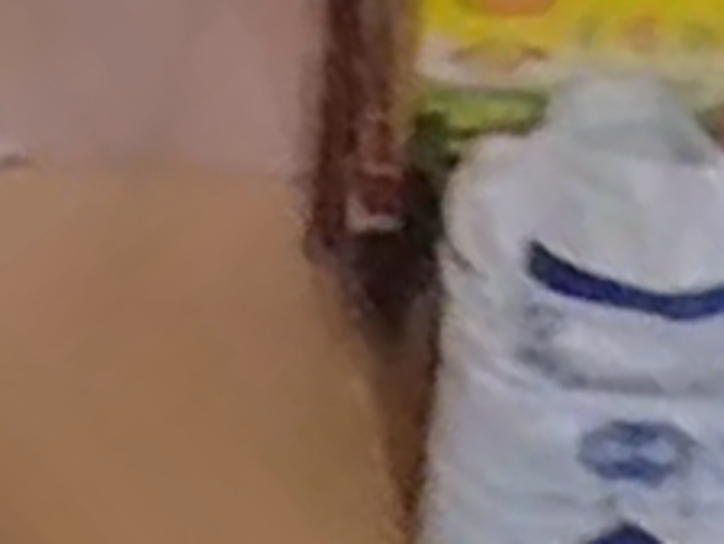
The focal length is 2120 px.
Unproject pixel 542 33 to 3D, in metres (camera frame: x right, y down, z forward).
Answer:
(0.155, -0.204, 1.834)

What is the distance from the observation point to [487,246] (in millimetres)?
1870

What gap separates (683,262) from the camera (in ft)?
5.973

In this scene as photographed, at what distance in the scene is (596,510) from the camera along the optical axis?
6.459 feet

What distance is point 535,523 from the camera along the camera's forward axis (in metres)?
2.004

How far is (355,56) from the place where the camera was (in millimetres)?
2279

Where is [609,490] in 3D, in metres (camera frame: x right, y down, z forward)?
(0.230, 0.203, 1.966)

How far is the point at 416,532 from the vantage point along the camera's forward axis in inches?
84.67

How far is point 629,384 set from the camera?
6.232ft

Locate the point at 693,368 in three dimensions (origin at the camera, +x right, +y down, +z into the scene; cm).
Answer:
(29.2, 8.5, 187.2)

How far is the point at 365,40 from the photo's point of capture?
7.391ft

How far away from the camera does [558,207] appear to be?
5.916 feet
